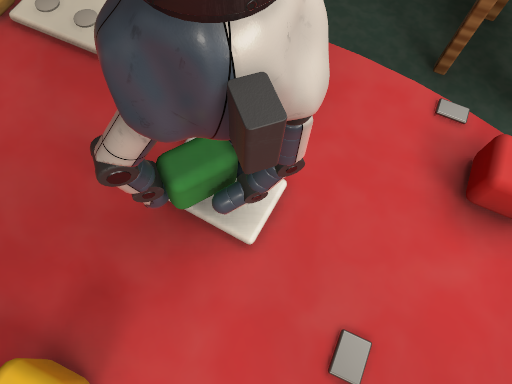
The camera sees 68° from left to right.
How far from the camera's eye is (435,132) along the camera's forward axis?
331 millimetres

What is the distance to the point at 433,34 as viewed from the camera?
1.456 metres

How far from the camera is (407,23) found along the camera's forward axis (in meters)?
1.474

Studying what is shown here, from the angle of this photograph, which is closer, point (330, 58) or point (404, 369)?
point (404, 369)

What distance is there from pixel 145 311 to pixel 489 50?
163.4 centimetres

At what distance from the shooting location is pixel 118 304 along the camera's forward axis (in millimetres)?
260

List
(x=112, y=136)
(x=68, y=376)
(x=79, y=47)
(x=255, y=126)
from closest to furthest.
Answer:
(x=255, y=126) < (x=112, y=136) < (x=68, y=376) < (x=79, y=47)

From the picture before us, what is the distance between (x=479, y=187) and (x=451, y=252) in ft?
0.173

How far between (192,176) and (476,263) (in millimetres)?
219

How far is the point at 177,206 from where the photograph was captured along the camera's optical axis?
0.832 ft

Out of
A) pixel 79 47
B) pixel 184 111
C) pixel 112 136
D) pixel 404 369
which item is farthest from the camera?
pixel 79 47

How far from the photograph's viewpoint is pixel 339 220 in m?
0.293

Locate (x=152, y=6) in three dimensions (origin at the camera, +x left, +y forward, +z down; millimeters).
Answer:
(32, 118, -57)

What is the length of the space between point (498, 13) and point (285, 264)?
1.666 meters

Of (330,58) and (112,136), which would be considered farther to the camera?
(330,58)

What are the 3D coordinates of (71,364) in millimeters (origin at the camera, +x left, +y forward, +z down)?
(118, 244, 110)

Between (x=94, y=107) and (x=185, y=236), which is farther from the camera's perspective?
(x=94, y=107)

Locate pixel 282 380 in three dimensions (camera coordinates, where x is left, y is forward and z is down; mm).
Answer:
(-17, 245, 121)

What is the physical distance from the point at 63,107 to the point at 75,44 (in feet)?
0.220

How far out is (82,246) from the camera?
27.6cm

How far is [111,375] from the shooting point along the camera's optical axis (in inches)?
9.53

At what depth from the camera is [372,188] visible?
0.306 metres

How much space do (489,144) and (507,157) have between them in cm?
2.2
